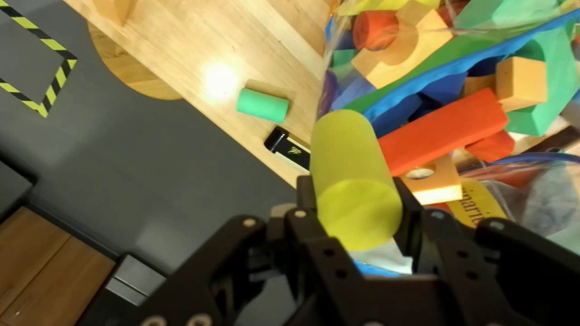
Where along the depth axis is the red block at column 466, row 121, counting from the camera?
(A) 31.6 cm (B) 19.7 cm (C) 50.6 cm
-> A
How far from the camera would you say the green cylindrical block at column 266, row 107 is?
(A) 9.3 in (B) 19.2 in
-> B
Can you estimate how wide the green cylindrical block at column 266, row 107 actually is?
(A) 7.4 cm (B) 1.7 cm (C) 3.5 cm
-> C
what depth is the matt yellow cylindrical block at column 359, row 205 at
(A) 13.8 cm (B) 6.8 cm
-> A
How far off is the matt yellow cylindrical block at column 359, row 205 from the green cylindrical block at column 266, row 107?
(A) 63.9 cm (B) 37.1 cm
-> B
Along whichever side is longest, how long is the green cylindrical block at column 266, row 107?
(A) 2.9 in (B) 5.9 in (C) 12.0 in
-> A
